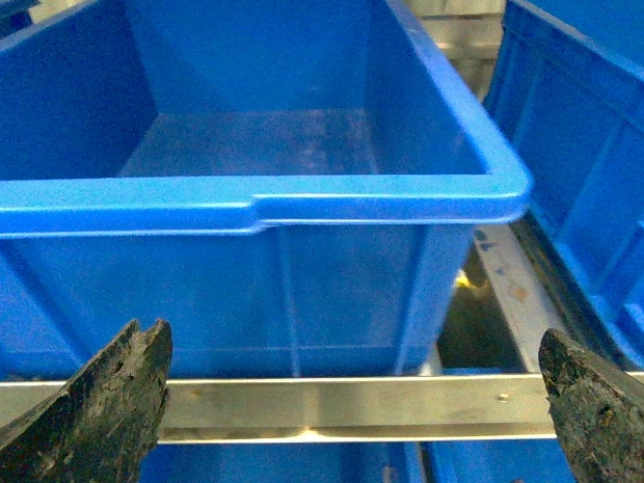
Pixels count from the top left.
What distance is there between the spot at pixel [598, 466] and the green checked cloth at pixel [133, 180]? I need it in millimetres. Green checked cloth not found.
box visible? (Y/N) Y.
